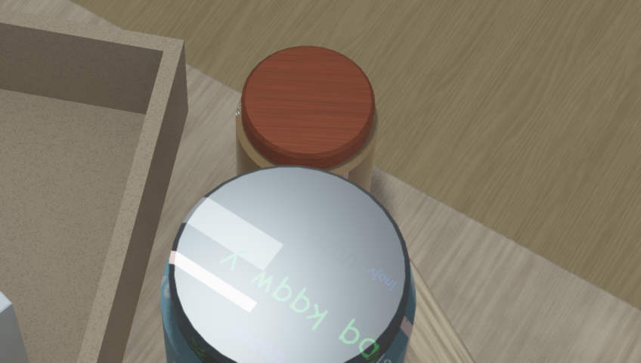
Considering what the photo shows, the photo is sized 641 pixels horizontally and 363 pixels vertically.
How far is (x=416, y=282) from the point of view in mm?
675

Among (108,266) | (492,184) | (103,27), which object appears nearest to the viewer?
(108,266)

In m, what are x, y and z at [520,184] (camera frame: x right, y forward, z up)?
(0.210, 1.715, -0.003)

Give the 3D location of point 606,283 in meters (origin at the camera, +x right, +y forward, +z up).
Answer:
(0.291, 1.661, -0.104)

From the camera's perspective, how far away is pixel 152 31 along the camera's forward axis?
1.792 meters

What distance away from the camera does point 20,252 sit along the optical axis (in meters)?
0.932

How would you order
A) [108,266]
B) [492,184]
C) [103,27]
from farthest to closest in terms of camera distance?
[492,184] > [103,27] > [108,266]

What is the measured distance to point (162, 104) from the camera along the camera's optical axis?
2.951 ft

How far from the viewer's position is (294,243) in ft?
1.723

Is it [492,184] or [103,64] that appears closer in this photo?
[103,64]

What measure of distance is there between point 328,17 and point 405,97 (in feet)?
0.436

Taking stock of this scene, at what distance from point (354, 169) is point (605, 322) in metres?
0.199

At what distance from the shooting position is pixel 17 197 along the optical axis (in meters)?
0.949

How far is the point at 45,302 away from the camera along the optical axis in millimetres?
917

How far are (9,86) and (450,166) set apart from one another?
0.809m

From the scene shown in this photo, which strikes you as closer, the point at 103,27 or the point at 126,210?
the point at 126,210

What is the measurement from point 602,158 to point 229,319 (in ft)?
4.160

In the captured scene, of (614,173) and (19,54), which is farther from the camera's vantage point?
(614,173)

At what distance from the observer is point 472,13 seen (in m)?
1.820

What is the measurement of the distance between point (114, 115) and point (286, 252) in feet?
1.554

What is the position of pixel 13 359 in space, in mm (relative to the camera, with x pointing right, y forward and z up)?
(-165, 882, -96)

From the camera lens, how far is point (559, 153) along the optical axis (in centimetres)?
173.5

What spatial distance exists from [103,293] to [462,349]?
248 mm
